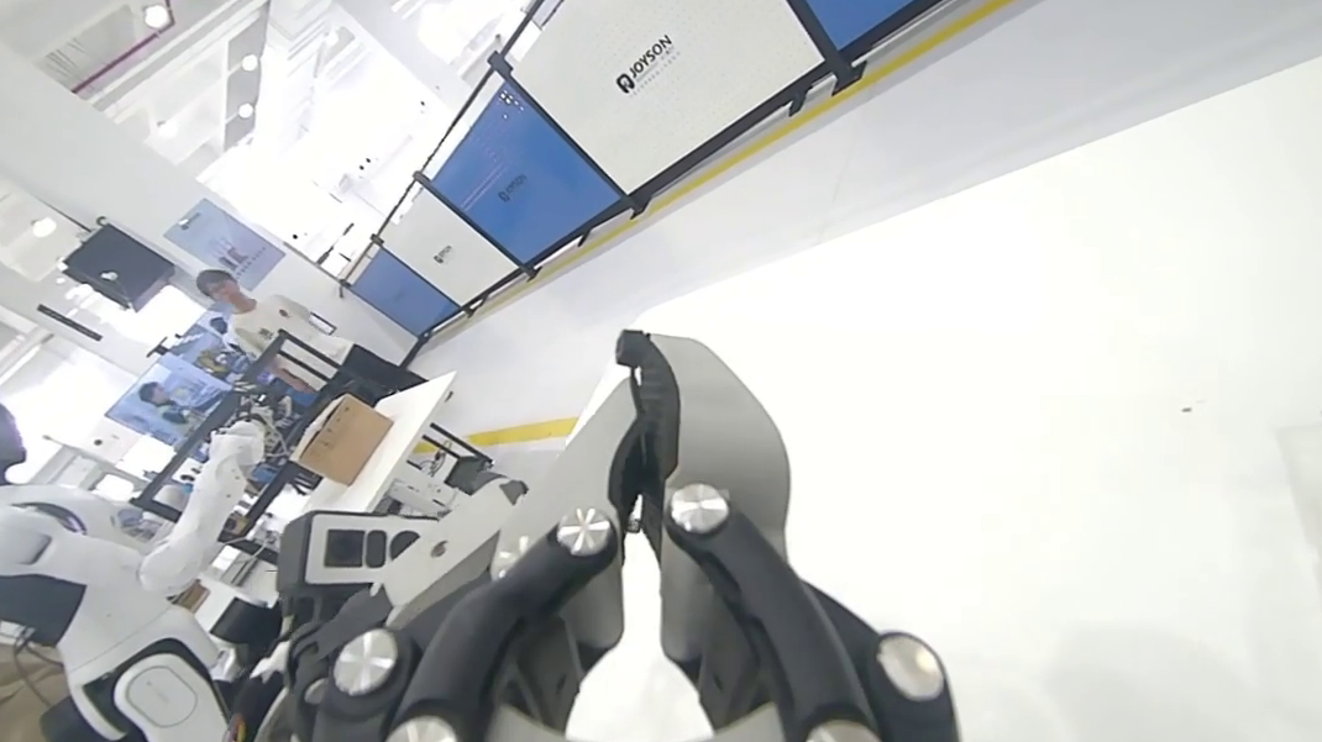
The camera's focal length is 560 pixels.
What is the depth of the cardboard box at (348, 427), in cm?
160.8
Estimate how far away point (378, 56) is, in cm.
473.6
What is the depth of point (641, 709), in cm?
36.5
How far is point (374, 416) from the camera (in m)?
1.705
